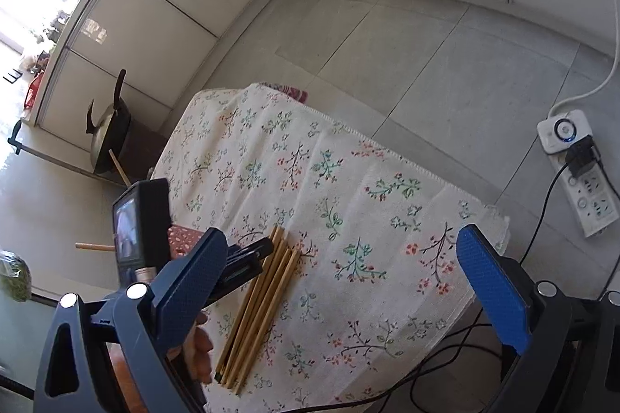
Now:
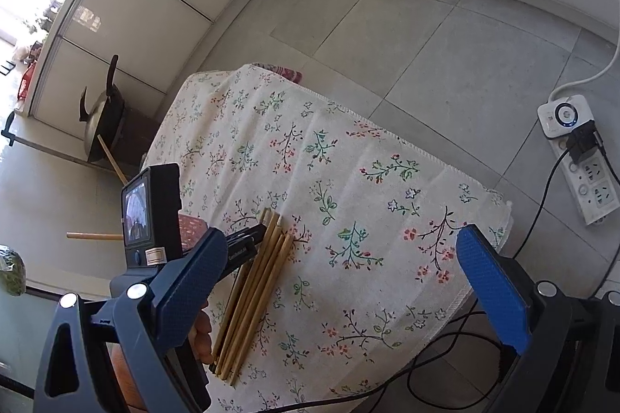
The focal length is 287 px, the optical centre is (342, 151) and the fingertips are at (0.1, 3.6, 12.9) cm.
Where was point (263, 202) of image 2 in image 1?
[270, 218]
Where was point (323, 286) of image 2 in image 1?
[329, 298]
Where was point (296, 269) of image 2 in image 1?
[303, 282]
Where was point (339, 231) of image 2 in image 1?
[344, 246]
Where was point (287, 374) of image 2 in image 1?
[293, 383]
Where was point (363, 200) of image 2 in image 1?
[367, 217]
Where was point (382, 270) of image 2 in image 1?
[385, 283]
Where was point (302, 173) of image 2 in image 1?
[309, 191]
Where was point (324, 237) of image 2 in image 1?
[330, 252]
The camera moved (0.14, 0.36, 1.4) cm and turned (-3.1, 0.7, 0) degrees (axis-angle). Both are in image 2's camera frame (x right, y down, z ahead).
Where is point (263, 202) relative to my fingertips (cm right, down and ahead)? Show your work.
Same point in image 1: (270, 218)
Lens distortion: small
Without the rotation = (270, 218) rotated by (3.1, -0.7, 0) degrees = (267, 202)
Parallax in x = 267 - 263 = 4 px, too small to triangulate
Estimated depth ≈ 32.7 cm
Right of the camera ≈ -9.4 cm
Down from the camera ≈ 6.1 cm
Offset = (right, down, depth) - fingertips = (-9.4, 6.1, 32.7) - (0.1, 3.6, 12.9) = (-9.5, 2.5, 19.8) cm
Is that point where the fingertips would close? no
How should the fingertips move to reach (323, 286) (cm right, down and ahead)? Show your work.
Same point in image 1: (329, 298)
Lens distortion: too large to triangulate
Estimated depth ≈ 24.8 cm
Right of the camera ≈ -1.8 cm
Down from the camera ≈ 12.7 cm
Offset = (right, down, depth) - fingertips = (-1.8, 12.7, 24.8) - (0.1, 3.6, 12.9) = (-1.9, 9.1, 11.9) cm
Is that point where the fingertips would close? no
